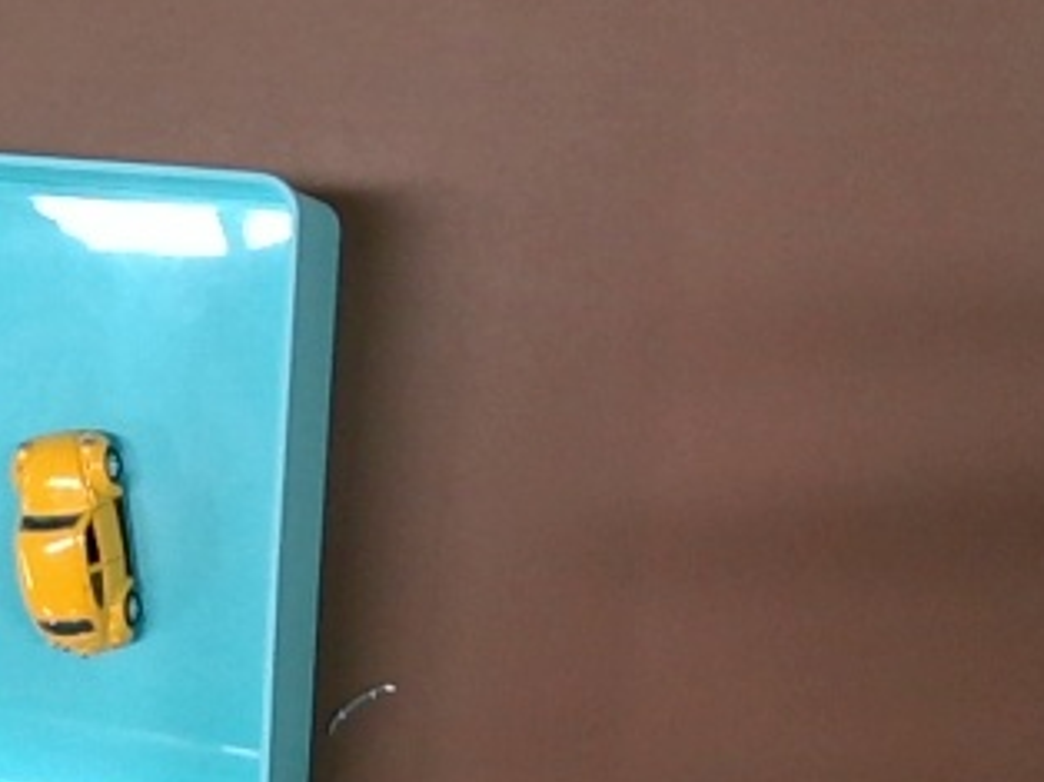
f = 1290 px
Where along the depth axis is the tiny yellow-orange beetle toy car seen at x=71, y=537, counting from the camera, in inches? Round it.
Along the camera's viewing axis, the tiny yellow-orange beetle toy car seen at x=71, y=537 is 23 inches out.
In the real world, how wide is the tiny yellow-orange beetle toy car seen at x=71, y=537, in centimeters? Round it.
A gripper closing on the tiny yellow-orange beetle toy car seen at x=71, y=537 needs an opening of about 5 centimeters.
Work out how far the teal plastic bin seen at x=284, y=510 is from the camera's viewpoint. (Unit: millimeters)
The teal plastic bin seen at x=284, y=510 is at a depth of 521 millimeters.
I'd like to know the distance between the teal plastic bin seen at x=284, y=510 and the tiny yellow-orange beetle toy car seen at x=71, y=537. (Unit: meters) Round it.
The distance separating the teal plastic bin seen at x=284, y=510 and the tiny yellow-orange beetle toy car seen at x=71, y=537 is roughly 0.13 meters.
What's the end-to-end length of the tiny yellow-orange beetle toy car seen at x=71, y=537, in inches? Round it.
The actual length of the tiny yellow-orange beetle toy car seen at x=71, y=537 is close to 4 inches.
